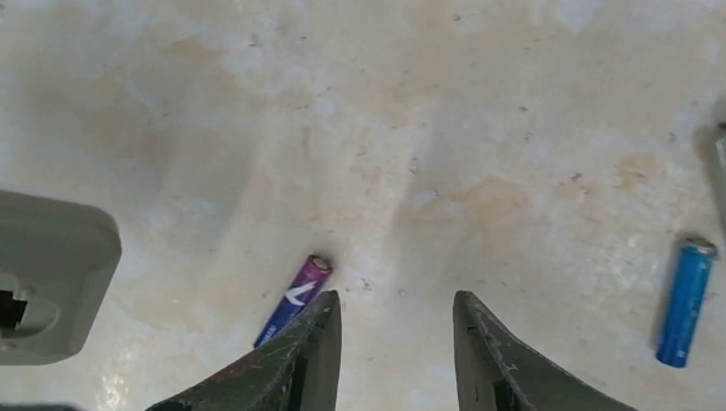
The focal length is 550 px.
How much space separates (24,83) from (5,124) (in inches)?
0.73

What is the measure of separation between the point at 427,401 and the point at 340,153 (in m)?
0.098

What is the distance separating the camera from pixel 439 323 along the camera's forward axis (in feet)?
0.646

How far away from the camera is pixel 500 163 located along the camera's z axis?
181mm

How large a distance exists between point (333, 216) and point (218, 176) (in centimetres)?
4.5

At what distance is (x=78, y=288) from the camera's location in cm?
13.9

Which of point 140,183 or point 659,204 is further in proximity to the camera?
point 140,183

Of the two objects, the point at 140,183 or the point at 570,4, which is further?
the point at 140,183

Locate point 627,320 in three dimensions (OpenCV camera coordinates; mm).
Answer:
(91, 39, 181)

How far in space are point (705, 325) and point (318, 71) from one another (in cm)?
15.7

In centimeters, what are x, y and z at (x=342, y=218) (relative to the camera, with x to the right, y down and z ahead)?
(-0.7, 0.5, 19.8)

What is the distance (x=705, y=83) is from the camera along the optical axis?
16.1 centimetres

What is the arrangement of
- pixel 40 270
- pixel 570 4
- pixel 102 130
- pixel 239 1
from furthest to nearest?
pixel 102 130, pixel 239 1, pixel 570 4, pixel 40 270

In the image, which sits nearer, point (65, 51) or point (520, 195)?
point (520, 195)

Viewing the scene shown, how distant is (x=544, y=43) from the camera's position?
17.1 centimetres

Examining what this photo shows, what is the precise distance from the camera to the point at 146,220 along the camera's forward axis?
21.6cm

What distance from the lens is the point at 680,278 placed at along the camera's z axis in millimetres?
168

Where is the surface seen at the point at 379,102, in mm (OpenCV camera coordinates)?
(6, -34, 187)

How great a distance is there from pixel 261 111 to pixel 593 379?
151 millimetres

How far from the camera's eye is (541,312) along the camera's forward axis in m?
0.187

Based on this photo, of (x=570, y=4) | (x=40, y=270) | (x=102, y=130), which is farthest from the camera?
(x=102, y=130)

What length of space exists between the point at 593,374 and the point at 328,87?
0.137m

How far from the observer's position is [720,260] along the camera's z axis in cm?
17.0
